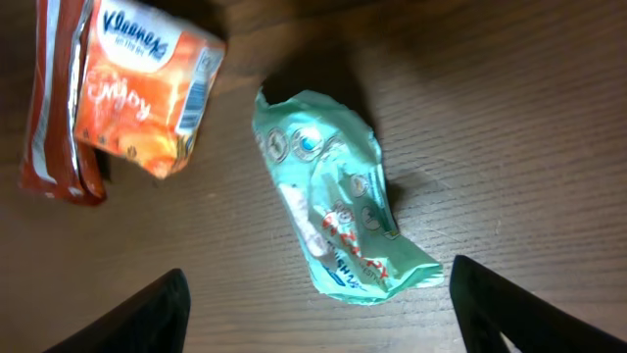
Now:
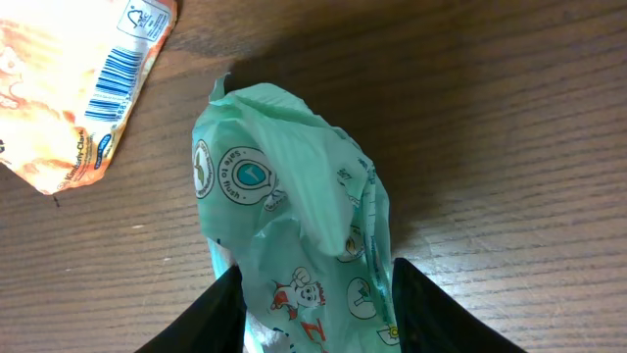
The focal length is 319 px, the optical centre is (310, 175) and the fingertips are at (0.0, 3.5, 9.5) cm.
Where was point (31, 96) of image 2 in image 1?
[147, 119]
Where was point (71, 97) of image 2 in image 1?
[172, 116]
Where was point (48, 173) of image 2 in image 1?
[162, 165]
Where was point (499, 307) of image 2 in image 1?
[460, 225]
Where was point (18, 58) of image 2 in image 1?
[138, 96]
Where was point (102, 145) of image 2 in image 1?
[187, 144]
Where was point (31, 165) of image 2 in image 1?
[152, 161]
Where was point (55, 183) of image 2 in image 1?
[166, 171]
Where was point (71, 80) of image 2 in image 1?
[171, 106]
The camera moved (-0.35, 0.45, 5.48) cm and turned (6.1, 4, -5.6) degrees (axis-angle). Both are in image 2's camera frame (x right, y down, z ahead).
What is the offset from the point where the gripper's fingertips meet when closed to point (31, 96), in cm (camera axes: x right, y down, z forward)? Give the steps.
In image 1: (147, 119)
Lens distortion: small
With the camera's turn undone = (147, 119) rotated by (-6.1, -4, 5.6) degrees = (126, 135)
Disparity in x = 126 - 31 = 95 px
Pixels from centre = 126 - 310 = -184 px
Depth = (focal length * move right - pixels from centre * move ahead) / disparity = (319 * (-0.35) - (-184) * 5.48) / 95 = (-111.65 - (-1008.32)) / 95 = 896.67 / 95 = 9.4 cm
Right of the camera = (x - centre x) * depth / focal length = (31 - 310) * 9.4 / 319 = -8.2 cm
Down from the camera = (y - centre y) * depth / focal length = (96 - 175) * 9.4 / 319 = -2.3 cm
Offset = (right, down, depth) - fingertips = (-8.2, -2.3, 9.4) - (0.0, 3.5, 9.5) = (-8.2, -5.8, -0.1) cm
Would the fingertips close on that exact spot? no
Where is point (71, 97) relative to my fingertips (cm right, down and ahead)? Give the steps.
In image 1: (172, 116)
Lens distortion: small
With the camera's turn undone = (172, 116) rotated by (-6.1, -4, 5.6) degrees = (152, 135)
Disparity in x = 152 - 71 = 81 px
Pixels from centre = 152 - 310 = -158 px
Depth = (focal length * move right - pixels from centre * move ahead) / disparity = (319 * (-0.35) - (-158) * 5.48) / 81 = (-111.65 - (-865.84)) / 81 = 754.19 / 81 = 9.3 cm
Right of the camera = (x - centre x) * depth / focal length = (71 - 310) * 9.3 / 319 = -7.0 cm
Down from the camera = (y - centre y) * depth / focal length = (97 - 175) * 9.3 / 319 = -2.3 cm
Offset = (right, down, depth) - fingertips = (-7.0, -2.3, 9.3) - (0.0, 3.5, 9.5) = (-7.0, -5.8, -0.2) cm
Would the fingertips close on that exact spot? no
